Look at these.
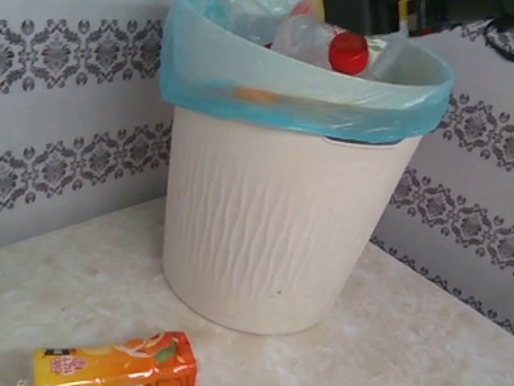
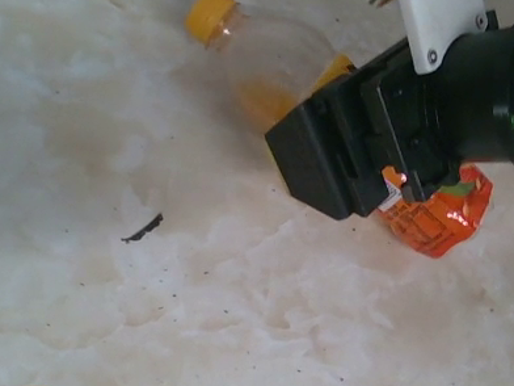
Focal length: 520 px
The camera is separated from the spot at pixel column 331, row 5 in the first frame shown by 35.1 cm.
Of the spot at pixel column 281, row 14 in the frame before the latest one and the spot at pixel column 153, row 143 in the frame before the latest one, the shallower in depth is the spot at pixel column 281, row 14 in the frame before the latest one.
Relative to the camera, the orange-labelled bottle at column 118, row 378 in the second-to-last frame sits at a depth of 40.2 cm.
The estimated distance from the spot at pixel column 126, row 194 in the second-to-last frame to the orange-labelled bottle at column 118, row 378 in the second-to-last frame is 34.9 cm.
